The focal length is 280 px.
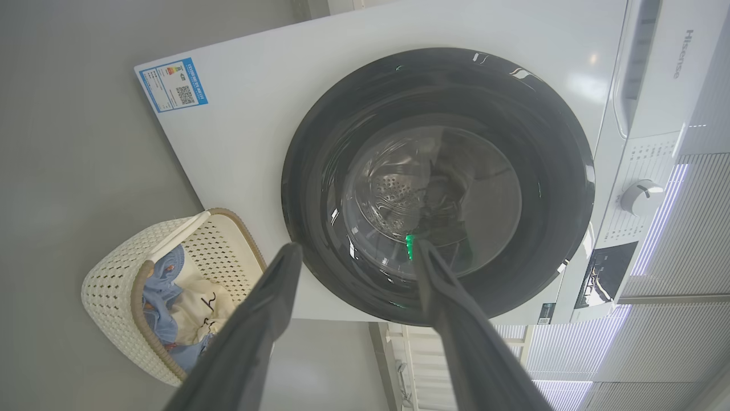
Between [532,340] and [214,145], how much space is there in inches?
73.19

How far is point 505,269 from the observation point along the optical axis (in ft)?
1.526

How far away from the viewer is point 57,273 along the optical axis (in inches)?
12.77

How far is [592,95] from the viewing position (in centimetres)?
34.4

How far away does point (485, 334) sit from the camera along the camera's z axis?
0.230ft

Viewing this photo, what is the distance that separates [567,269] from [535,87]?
33.2cm

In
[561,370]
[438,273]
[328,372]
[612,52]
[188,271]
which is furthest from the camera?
[561,370]

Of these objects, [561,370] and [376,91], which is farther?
[561,370]

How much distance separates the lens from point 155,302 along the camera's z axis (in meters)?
0.377

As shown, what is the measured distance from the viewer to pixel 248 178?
0.477 m

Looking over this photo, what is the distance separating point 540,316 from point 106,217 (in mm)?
749

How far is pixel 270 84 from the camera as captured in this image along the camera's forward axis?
38.9 cm

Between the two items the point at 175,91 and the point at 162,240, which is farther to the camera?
the point at 175,91

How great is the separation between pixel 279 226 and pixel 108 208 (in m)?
0.249

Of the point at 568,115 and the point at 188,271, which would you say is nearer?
the point at 568,115

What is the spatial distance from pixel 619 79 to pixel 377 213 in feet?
1.282

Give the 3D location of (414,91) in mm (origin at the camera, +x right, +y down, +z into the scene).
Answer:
(61, -132, 345)

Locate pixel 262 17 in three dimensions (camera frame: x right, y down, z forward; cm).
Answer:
(-30.0, -53.1, 80.9)

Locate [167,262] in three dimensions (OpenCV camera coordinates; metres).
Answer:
(-0.276, 0.089, 0.390)

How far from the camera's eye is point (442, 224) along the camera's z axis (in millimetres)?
510

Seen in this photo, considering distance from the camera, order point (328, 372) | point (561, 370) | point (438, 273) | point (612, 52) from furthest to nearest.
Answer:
1. point (561, 370)
2. point (328, 372)
3. point (612, 52)
4. point (438, 273)

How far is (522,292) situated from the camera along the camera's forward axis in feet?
1.520

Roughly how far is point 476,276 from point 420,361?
5.491ft
